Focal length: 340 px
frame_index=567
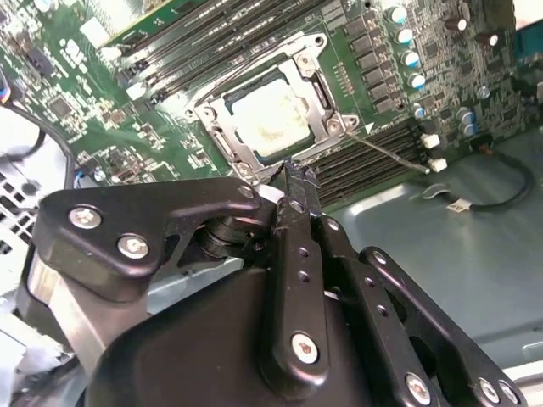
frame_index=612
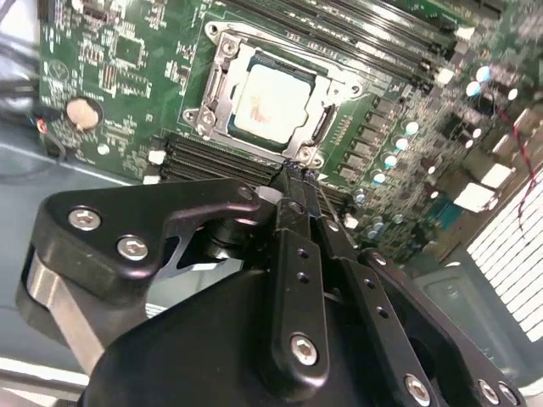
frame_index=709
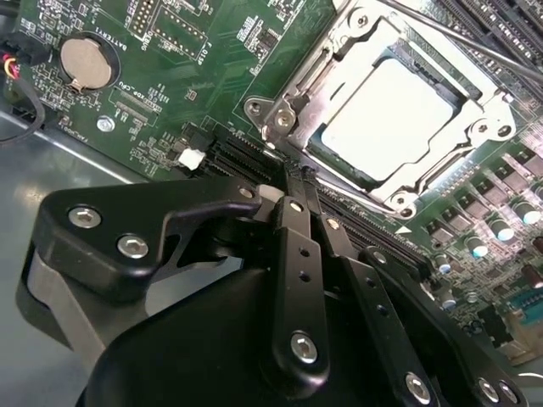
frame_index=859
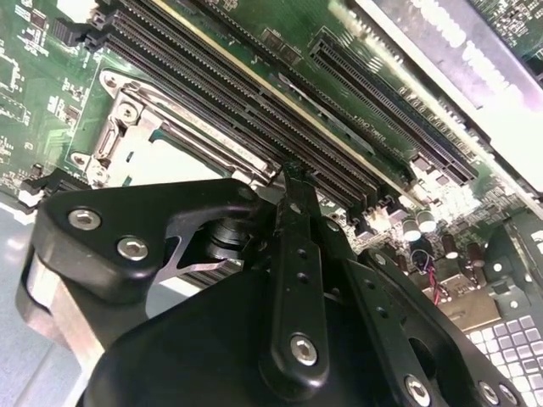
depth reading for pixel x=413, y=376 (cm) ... 7
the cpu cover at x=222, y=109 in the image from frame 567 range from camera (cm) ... 22
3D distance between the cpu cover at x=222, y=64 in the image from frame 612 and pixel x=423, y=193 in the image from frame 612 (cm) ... 17
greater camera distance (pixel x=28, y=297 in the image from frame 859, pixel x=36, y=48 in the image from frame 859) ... pixel x=36, y=48 in the image from frame 859
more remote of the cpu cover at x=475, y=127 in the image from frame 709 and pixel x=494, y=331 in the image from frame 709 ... pixel x=494, y=331 in the image from frame 709
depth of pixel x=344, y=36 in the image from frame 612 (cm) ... 20
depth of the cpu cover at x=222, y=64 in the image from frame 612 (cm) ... 20
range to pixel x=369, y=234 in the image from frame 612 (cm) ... 27
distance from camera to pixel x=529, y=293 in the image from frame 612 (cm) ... 19
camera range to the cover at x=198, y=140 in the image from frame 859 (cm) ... 16
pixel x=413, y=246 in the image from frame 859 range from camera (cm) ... 18
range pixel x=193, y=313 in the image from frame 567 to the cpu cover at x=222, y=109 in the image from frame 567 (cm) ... 17
